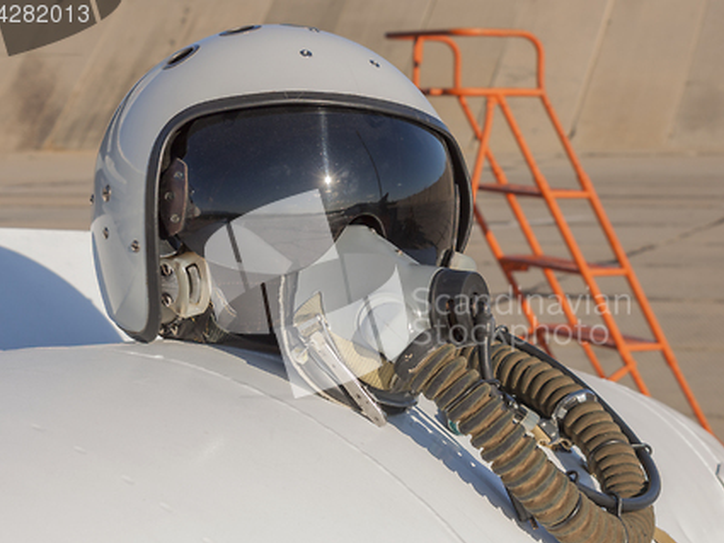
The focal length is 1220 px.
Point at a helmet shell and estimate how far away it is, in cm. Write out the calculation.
Location: (208, 94)
Endpoints: (92, 223), (368, 50)
Size in the image = sqrt((368 - 92)^2 + (223 - 50)^2) = 326 px
Physical size ≈ 25.6 cm
Distance from the camera = focal length * physical size / size in the image = 1220 * 25.6 / 326 = 95.8 cm
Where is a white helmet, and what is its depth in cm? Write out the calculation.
Location: (266, 155)
Endpoints: (96, 200), (440, 121)
Size in the image = sqrt((440 - 96)^2 + (200 - 121)^2) = 353 px
Physical size ≈ 27.2 cm
Distance from the camera = focal length * physical size / size in the image = 1220 * 27.2 / 353 = 94.0 cm
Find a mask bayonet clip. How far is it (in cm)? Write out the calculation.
Location: (338, 366)
Endpoints: (304, 322), (382, 426)
Size in the image = sqrt((382 - 304)^2 + (426 - 322)^2) = 130 px
Physical size ≈ 9.0 cm
Distance from the camera = focal length * physical size / size in the image = 1220 * 9.0 / 130 = 84.5 cm
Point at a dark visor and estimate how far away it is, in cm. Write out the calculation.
Location: (321, 167)
Endpoints: (171, 160), (453, 191)
Size in the image = sqrt((453 - 171)^2 + (191 - 160)^2) = 284 px
Physical size ≈ 21.4 cm
Distance from the camera = focal length * physical size / size in the image = 1220 * 21.4 / 284 = 91.9 cm
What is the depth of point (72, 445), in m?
0.724
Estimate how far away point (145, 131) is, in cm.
94.1
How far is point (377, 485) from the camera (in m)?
0.765
